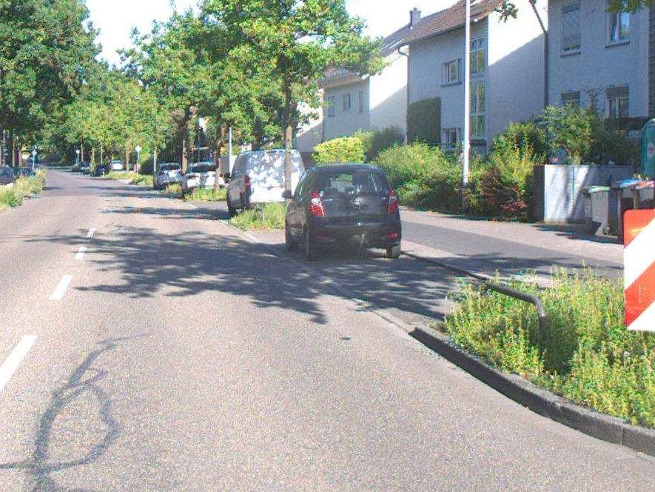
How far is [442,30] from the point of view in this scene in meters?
52.1

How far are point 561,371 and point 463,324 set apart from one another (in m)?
1.60

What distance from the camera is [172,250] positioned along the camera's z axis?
21.3m

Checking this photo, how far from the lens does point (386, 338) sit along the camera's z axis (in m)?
11.0

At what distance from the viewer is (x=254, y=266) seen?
18.6m

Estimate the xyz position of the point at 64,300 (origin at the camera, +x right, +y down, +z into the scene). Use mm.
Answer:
(-2976, 592, 13365)

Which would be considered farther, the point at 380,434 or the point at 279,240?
the point at 279,240

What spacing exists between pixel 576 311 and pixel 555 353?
0.34 meters

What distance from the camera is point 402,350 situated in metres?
10.4

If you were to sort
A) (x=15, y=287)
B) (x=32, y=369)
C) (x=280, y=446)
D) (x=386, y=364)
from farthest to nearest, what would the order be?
1. (x=15, y=287)
2. (x=386, y=364)
3. (x=32, y=369)
4. (x=280, y=446)

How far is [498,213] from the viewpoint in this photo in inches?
1236

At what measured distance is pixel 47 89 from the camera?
6942cm

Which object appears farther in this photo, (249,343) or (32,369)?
(249,343)

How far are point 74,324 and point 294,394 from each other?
3.88 metres

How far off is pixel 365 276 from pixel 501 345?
7.72 metres

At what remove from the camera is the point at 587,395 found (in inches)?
309

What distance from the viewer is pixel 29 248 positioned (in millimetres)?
21684

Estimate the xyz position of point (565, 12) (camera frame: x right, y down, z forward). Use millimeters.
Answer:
(7974, -7477, 40935)

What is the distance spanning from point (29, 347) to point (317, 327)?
298 centimetres

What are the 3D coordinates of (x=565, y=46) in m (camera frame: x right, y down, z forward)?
(7.99, -6.45, 41.12)

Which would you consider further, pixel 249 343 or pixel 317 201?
pixel 317 201

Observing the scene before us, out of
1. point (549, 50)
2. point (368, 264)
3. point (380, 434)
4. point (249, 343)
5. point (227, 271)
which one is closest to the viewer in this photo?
point (380, 434)

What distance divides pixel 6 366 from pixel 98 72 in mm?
61263
